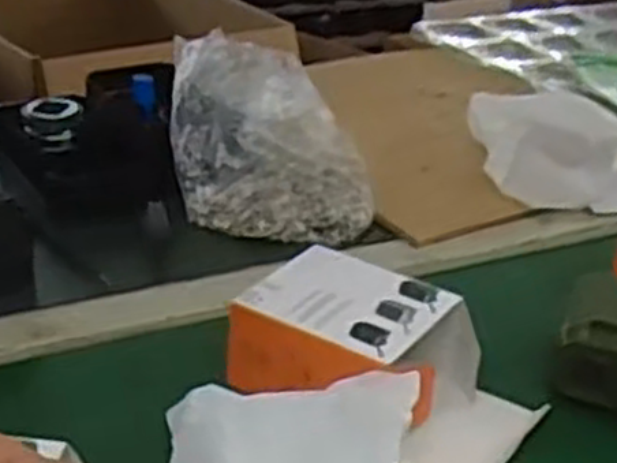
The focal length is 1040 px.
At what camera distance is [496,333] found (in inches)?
28.21

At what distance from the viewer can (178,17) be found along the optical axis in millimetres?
1949

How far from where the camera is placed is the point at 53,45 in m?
2.06

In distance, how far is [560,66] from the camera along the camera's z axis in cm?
117.9

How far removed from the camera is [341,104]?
46.64 inches

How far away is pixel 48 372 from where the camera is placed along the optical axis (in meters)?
0.81

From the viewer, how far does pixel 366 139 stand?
1.08 meters

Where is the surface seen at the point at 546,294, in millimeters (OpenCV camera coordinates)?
(167, 44, 733)

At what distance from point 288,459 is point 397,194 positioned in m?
0.47

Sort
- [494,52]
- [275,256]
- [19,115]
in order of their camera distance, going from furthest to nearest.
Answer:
[494,52] > [19,115] > [275,256]

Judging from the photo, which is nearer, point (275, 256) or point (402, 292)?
point (402, 292)

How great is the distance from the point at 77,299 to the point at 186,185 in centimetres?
13.8

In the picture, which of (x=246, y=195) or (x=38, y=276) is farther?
(x=246, y=195)

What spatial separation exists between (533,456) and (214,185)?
1.211 ft

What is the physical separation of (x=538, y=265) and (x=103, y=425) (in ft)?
1.20

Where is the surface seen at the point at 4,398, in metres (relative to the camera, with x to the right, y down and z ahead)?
(-0.236, 0.129, 0.792)

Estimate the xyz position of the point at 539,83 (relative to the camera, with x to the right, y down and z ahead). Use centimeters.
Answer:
(25.7, -16.3, 117.2)

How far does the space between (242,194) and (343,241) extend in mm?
93

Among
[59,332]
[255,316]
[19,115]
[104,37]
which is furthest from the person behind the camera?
[104,37]

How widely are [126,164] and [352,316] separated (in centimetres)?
31.0

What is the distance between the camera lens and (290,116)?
2.843 ft

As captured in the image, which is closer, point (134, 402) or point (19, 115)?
point (134, 402)

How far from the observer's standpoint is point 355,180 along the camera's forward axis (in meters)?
0.88
